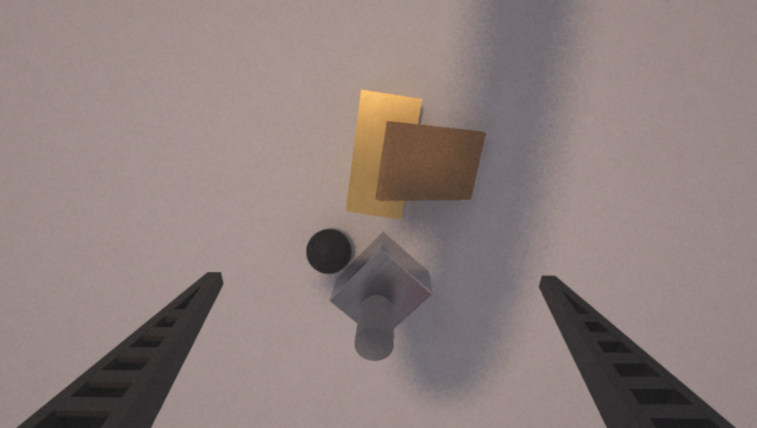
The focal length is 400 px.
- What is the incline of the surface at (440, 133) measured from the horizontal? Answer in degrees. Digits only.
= 33
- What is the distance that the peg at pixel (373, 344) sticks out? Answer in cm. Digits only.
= 5
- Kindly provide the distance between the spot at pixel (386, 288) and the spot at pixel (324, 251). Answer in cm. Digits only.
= 6
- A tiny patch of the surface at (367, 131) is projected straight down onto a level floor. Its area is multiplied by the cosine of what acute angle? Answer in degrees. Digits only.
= 0
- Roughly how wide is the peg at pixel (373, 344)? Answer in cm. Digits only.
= 3
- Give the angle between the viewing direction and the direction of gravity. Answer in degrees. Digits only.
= 17
